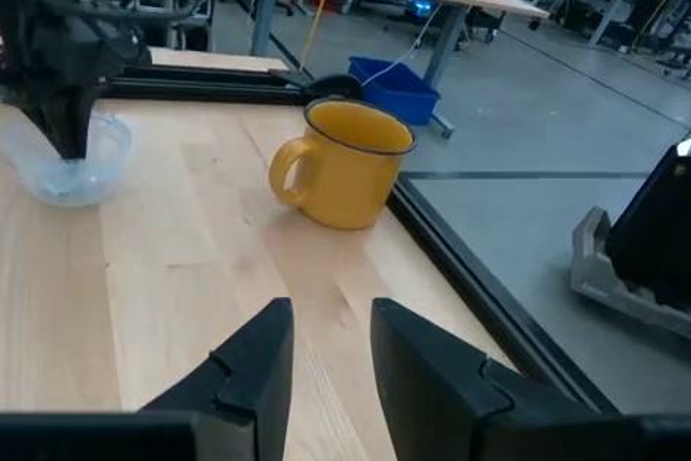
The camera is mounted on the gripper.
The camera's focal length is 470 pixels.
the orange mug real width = 0.104 m.
